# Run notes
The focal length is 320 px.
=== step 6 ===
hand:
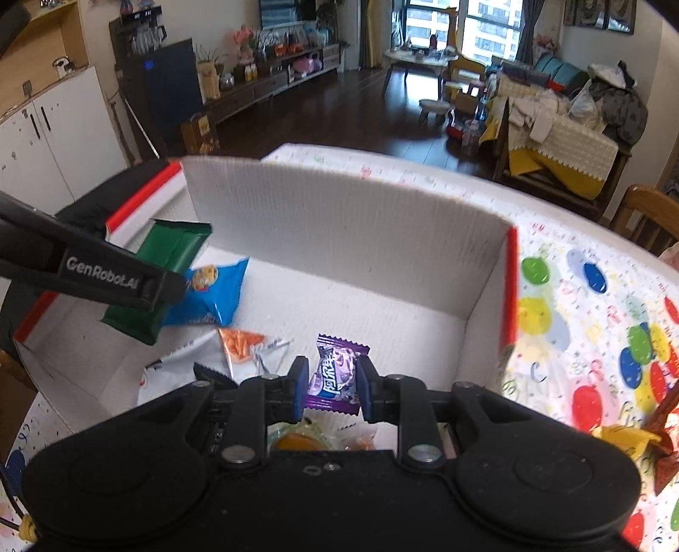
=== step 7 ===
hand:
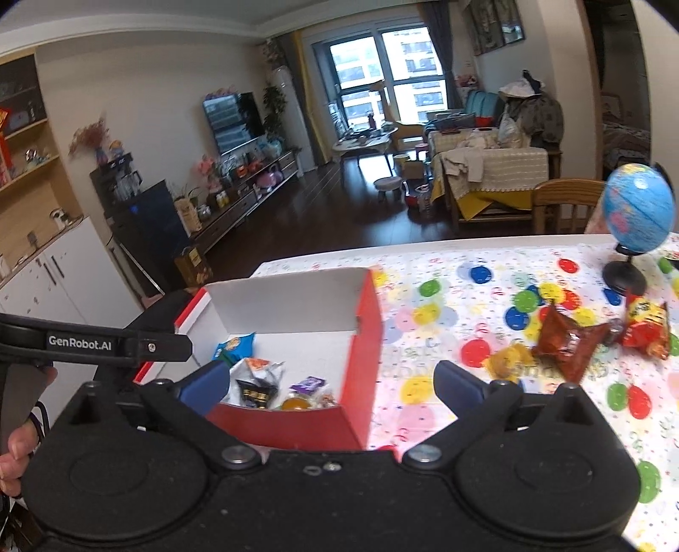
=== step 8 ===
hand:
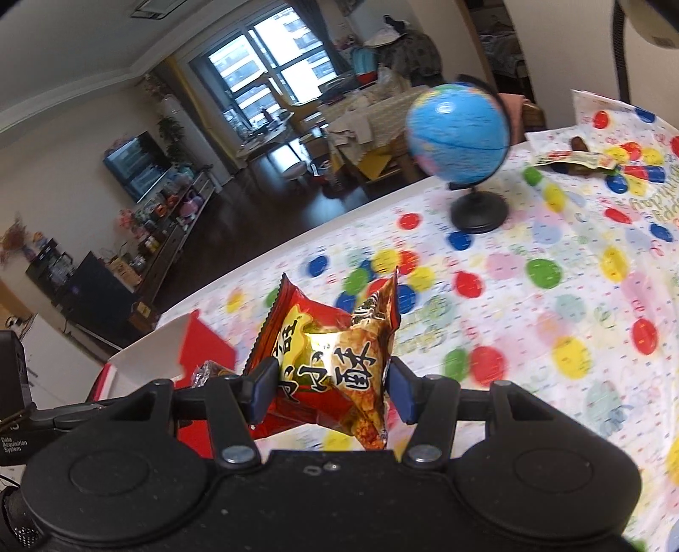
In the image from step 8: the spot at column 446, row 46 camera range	1439 millimeters
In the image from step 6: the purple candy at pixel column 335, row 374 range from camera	138 millimeters
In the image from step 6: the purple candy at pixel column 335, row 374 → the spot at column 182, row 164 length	232 millimeters
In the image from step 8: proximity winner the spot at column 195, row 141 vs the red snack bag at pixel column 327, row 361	the red snack bag at pixel column 327, row 361
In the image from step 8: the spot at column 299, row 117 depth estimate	4087 millimeters
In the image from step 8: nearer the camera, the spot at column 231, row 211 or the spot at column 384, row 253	the spot at column 384, row 253
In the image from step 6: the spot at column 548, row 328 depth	247 millimeters
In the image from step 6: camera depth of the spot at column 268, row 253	293 millimeters
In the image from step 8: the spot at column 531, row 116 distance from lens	587 millimeters
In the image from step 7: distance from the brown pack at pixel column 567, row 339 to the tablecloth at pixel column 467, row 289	211 millimeters
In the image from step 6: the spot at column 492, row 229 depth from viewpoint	186 millimeters
